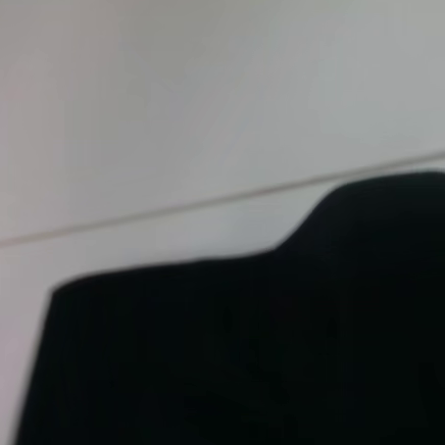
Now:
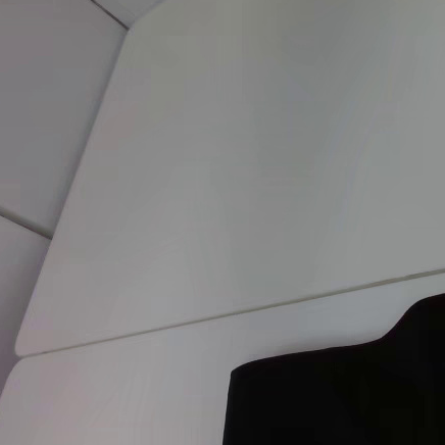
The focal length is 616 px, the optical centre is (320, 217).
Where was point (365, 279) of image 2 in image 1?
[254, 184]
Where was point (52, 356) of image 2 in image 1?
out of view
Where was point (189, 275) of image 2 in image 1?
[7, 184]
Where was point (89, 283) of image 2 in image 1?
out of view
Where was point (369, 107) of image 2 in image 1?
out of view
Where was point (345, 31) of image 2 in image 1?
out of view
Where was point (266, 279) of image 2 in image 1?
[116, 187]
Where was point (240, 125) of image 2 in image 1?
[100, 10]
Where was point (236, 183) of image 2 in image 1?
[86, 75]
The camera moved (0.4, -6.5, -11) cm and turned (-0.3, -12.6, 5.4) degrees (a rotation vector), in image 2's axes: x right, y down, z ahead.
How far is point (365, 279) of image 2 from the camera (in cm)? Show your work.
Match in image 1: (254, 184)
Lens distortion: small
Without the rotation = (254, 184) rotated by (0.3, 12.6, -5.4) degrees = (387, 181)
Shift in y = 181 - 279 = -98 px
Pixels from centre = 181 - 217 = -36 px
Depth = (focal length × move down - pixels from centre × move ahead) / shift = (616 × (-6.5) - (-36) × (-11)) / (-98) = (-4004 - 396) / (-98) = -4400 / (-98) = 44.9 cm
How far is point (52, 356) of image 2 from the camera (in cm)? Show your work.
Match in image 1: out of view, so can't triangulate
Depth ≈ 69.3 cm
